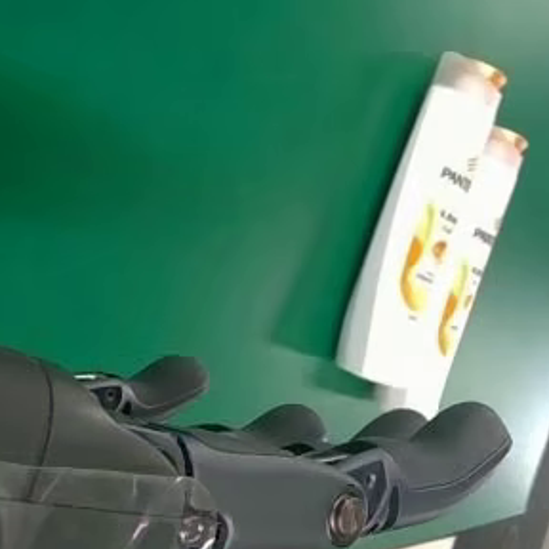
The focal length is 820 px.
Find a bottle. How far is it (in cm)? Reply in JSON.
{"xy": [386, 336], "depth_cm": 46.1}
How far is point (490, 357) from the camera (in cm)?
66.4
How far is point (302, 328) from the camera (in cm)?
44.3
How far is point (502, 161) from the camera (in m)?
0.513
